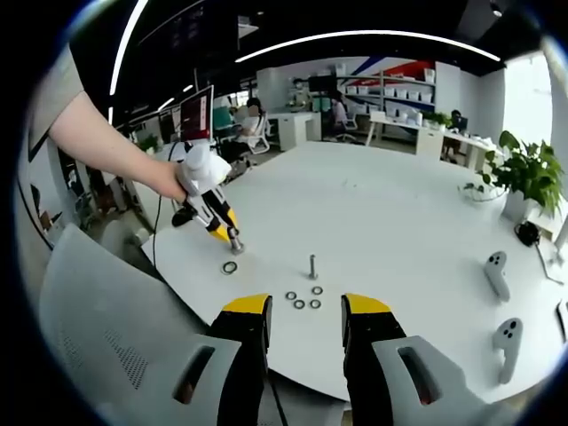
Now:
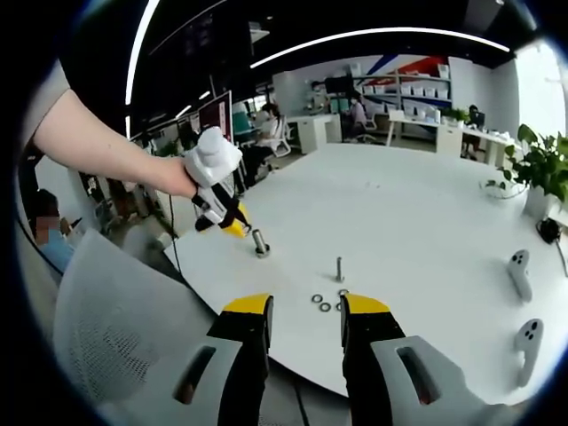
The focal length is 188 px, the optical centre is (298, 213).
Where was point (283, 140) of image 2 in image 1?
[262, 137]
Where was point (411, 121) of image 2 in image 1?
[392, 122]
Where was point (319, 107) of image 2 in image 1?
[300, 105]
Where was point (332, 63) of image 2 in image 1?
[317, 62]
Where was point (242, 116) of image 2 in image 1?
[224, 111]
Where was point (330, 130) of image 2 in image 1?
[310, 128]
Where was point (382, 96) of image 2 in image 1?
[365, 96]
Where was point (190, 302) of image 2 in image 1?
[167, 298]
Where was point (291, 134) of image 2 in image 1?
[271, 131]
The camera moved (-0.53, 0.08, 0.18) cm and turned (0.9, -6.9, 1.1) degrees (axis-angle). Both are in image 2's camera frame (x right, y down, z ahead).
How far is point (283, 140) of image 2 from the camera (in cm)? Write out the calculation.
In image 1: (262, 137)
Lens distortion: too large to triangulate
Estimated depth ≈ 272.1 cm
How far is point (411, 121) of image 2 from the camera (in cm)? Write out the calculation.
In image 1: (392, 122)
Lens distortion: too large to triangulate
Estimated depth ≈ 220.8 cm
